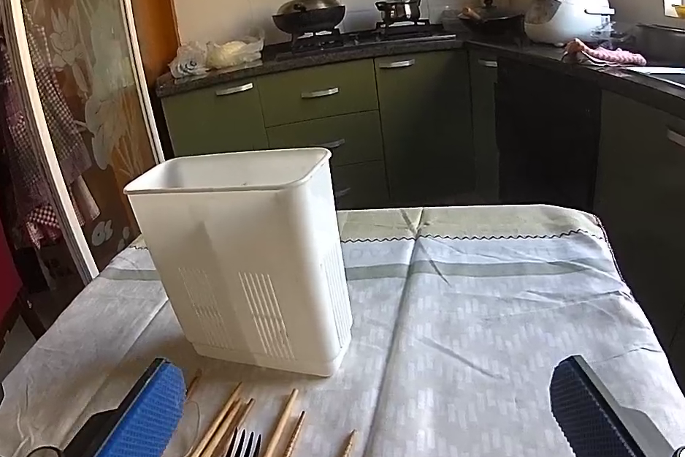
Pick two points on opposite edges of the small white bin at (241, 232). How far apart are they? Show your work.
Actual size ≈ 16.5 cm
Edges: (224, 153), (252, 363)
Size in pixels = √((252 - 224)² + (363 - 153)²) = 212 px
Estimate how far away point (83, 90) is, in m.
1.030
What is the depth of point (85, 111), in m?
1.040
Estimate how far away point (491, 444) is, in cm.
25.9
